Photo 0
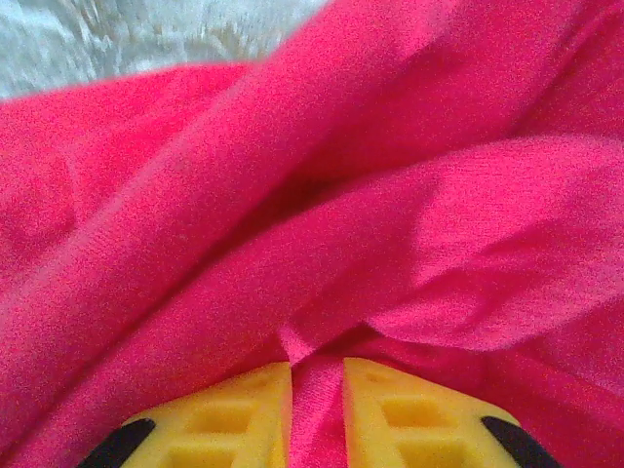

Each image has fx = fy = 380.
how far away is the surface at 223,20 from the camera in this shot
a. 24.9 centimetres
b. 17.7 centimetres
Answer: b
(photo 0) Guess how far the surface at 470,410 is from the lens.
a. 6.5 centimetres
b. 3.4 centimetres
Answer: a
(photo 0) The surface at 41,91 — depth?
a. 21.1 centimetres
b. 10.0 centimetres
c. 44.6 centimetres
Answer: a
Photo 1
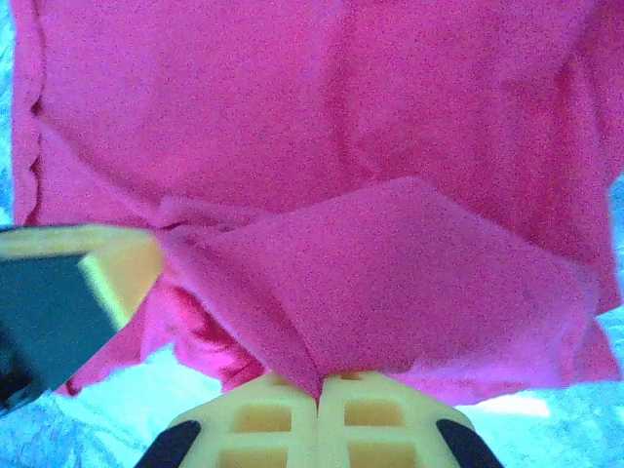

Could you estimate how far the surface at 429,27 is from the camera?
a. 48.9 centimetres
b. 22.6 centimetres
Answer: b
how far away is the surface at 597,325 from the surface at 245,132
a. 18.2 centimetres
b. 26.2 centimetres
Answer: b
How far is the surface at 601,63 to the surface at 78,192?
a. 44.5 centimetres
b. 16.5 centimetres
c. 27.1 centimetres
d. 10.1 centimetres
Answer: a
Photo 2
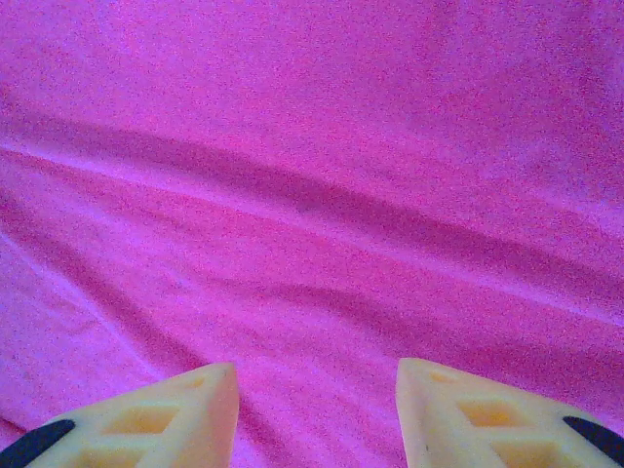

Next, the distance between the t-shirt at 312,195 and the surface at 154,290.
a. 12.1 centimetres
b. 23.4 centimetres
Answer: a
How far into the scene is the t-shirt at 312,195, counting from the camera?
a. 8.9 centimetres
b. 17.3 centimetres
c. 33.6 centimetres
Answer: b
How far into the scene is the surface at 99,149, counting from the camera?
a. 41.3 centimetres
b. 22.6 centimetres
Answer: b
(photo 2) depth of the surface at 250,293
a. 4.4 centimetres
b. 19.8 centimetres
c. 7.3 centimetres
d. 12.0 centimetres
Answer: b
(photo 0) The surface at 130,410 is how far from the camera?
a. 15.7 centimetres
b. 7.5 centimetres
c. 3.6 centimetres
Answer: b
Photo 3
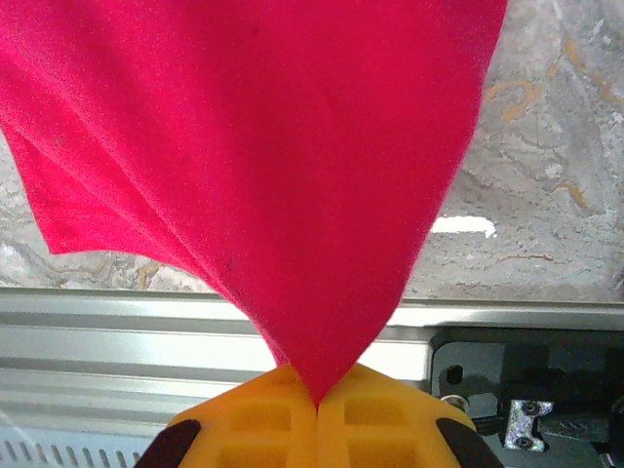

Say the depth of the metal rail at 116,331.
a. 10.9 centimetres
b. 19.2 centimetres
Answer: b
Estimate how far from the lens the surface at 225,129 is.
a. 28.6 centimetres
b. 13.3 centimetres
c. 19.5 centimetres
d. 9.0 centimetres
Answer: b
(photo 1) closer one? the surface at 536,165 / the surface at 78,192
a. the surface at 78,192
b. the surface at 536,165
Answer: b
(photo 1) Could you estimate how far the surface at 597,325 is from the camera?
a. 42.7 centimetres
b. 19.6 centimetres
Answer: b
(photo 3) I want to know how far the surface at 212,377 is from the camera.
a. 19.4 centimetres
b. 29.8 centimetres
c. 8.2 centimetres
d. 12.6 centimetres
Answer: a
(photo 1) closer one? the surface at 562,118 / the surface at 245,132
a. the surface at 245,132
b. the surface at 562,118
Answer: b
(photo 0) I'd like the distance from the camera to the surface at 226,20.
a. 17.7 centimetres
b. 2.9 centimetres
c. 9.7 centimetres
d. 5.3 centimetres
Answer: a
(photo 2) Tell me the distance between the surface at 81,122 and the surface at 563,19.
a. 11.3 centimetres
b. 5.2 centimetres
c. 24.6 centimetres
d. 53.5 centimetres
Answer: c
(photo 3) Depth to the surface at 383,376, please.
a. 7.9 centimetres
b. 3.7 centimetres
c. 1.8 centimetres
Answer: a
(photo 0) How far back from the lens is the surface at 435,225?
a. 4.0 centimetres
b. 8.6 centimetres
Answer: b
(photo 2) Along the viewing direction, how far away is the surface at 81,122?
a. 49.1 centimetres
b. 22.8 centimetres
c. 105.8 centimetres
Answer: b
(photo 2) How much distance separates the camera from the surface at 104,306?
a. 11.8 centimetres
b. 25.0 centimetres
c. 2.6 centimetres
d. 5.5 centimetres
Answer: b
